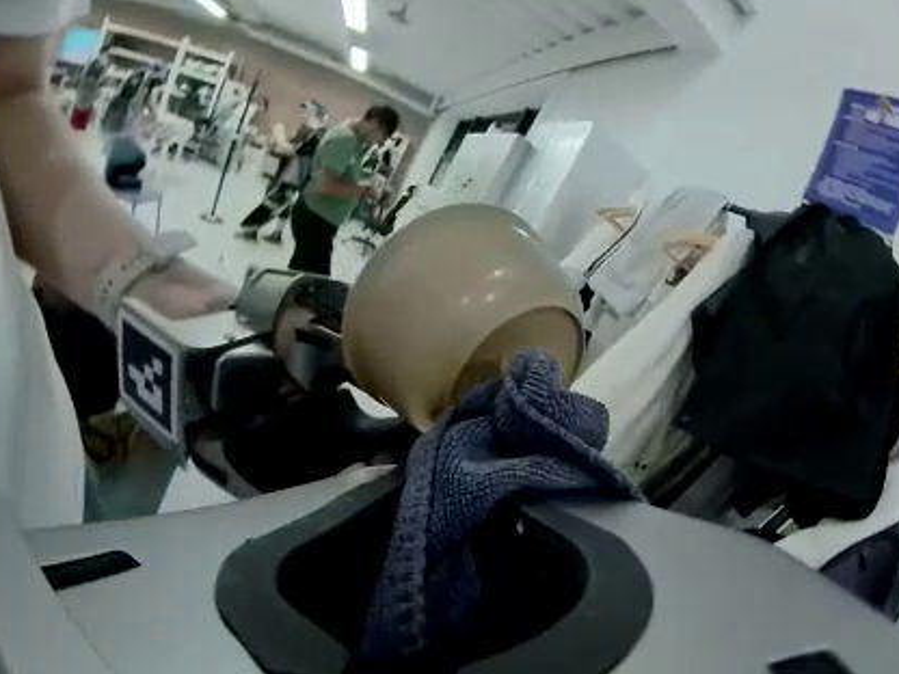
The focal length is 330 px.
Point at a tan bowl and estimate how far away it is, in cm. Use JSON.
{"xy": [461, 290], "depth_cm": 11.5}
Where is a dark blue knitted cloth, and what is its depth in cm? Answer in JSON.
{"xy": [519, 435], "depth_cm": 8.9}
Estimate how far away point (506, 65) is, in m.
2.884
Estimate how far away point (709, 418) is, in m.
0.432
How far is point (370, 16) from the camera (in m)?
2.365
